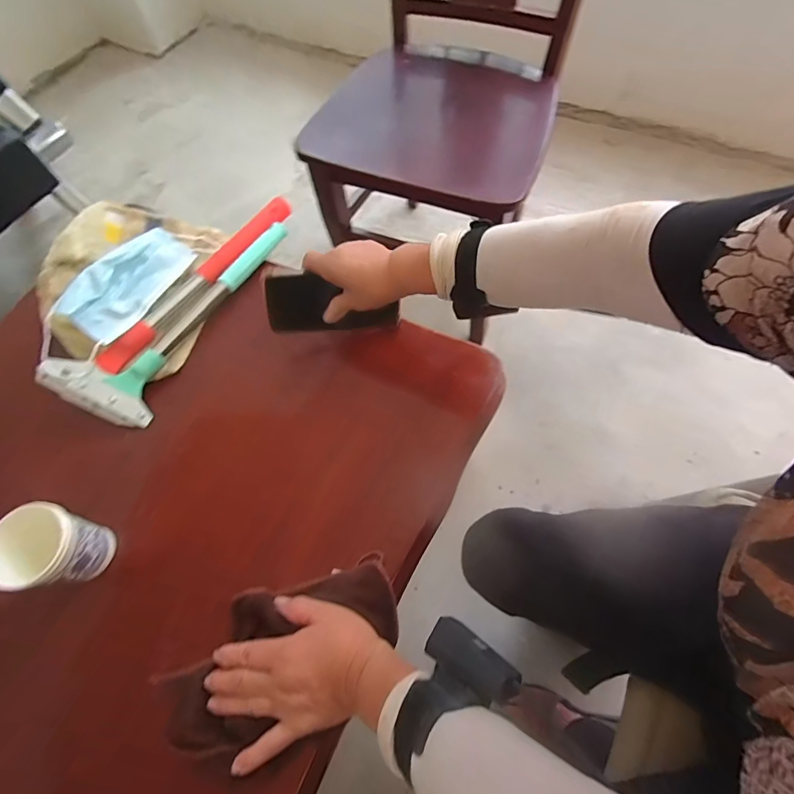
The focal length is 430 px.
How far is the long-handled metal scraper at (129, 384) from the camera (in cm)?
55.6
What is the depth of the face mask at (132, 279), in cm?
54.0
